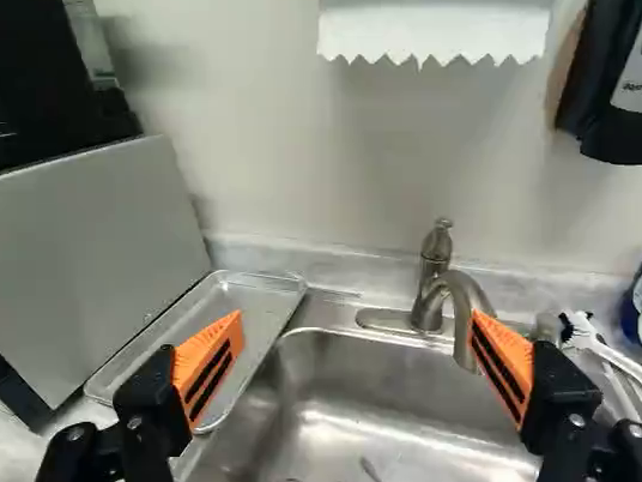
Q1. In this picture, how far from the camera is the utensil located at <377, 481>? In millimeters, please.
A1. Approximately 481 millimeters.

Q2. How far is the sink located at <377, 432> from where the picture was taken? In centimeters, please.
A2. Approximately 53.9 centimeters.

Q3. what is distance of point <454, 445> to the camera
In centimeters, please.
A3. Approximately 49.6 centimeters.

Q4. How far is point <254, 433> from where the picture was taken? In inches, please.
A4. Approximately 18.9 inches.

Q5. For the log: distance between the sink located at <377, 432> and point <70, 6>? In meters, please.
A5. Approximately 0.832 meters.

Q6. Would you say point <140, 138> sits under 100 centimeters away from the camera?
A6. Yep.

